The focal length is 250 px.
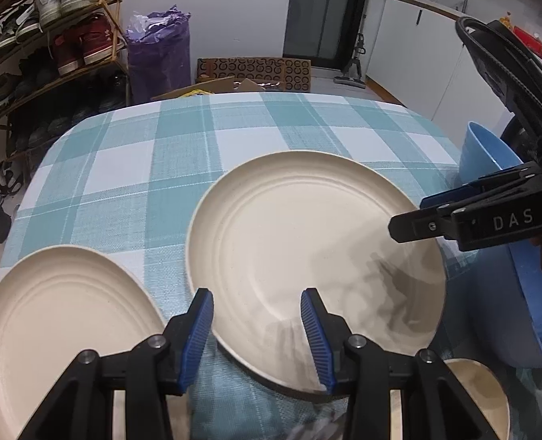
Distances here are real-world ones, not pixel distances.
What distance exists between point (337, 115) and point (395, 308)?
28.4 centimetres

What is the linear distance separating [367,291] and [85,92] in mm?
1042

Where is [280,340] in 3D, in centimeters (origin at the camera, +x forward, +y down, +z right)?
(13.8, 7.4, 0.7)

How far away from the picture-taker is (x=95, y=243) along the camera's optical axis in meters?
0.167

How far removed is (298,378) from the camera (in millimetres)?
120

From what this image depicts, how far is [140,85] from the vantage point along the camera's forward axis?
58.5 cm

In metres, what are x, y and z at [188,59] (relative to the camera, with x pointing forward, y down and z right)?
(0.698, -0.572, -0.280)

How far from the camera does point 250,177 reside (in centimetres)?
19.9

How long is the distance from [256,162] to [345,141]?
0.495 feet

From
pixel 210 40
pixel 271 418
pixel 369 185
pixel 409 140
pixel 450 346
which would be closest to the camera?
pixel 271 418

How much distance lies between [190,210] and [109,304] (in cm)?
10.1

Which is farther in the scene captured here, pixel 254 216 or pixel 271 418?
pixel 254 216

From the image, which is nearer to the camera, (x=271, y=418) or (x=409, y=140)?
(x=271, y=418)

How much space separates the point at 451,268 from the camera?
19.2 centimetres

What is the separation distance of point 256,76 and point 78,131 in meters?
0.809

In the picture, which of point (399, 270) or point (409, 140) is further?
point (409, 140)

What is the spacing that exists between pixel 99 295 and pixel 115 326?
1.05 inches

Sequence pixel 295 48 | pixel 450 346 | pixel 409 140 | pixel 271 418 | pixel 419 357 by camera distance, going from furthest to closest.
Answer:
pixel 295 48 > pixel 409 140 > pixel 450 346 > pixel 271 418 > pixel 419 357

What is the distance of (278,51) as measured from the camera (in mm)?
877

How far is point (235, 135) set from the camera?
0.270 meters

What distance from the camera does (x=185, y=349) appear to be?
7.1 centimetres

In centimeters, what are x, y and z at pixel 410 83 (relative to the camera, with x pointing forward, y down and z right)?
(123.5, -89.9, 91.4)

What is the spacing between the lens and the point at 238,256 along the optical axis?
16.9 centimetres
